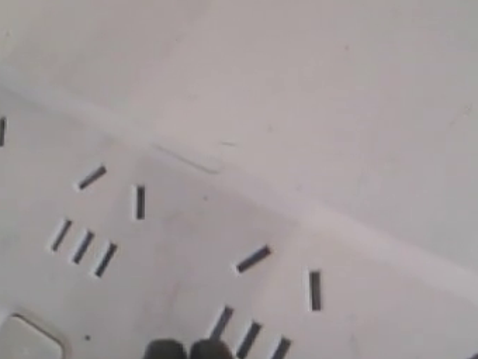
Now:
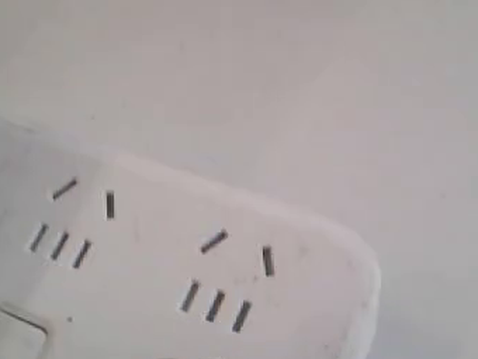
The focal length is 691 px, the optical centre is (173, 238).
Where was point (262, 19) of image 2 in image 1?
out of view
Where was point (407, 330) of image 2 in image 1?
out of view
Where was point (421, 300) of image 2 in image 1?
out of view
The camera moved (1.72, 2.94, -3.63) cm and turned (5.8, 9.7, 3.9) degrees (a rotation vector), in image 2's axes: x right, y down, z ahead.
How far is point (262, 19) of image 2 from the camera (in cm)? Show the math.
In image 1: out of view, so can't triangulate
Depth ≈ 23.2 cm
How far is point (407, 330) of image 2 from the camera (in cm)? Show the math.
In image 1: out of view, so can't triangulate
Depth ≈ 16.5 cm
